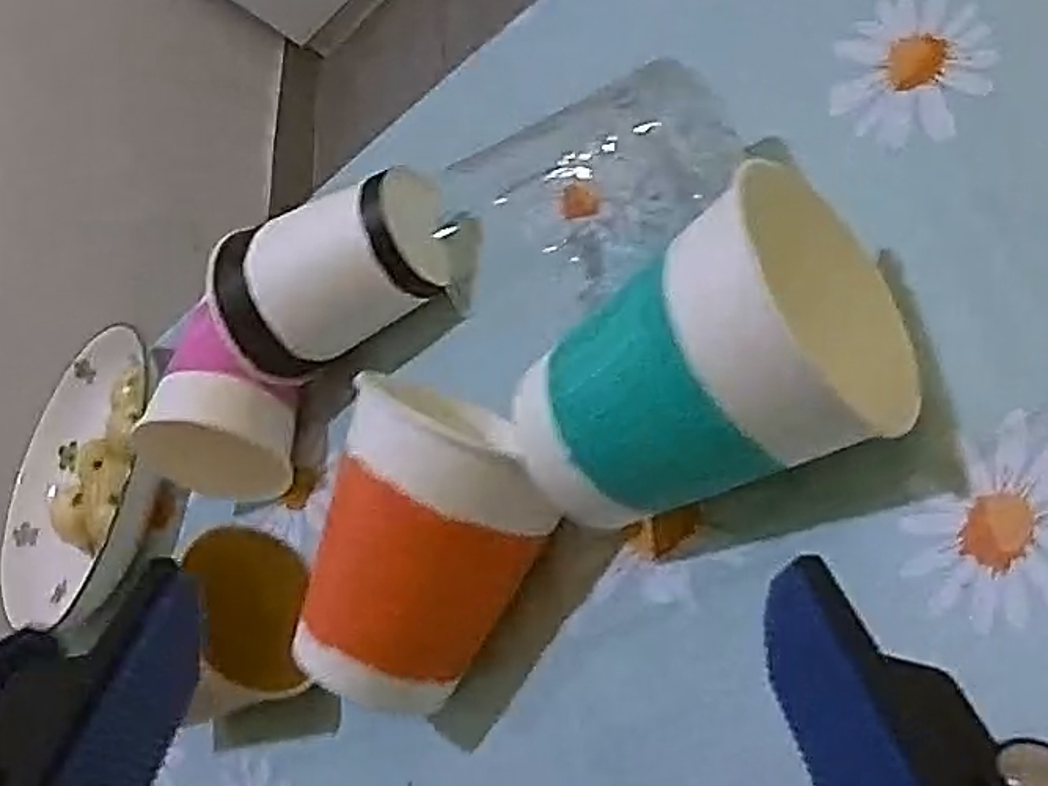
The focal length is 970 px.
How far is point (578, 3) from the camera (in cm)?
42.6
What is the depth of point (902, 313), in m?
0.249
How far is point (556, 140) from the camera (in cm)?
28.9
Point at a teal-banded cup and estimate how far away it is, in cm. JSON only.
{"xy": [761, 349], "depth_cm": 20.4}
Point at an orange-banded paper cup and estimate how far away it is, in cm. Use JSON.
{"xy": [437, 527], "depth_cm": 27.1}
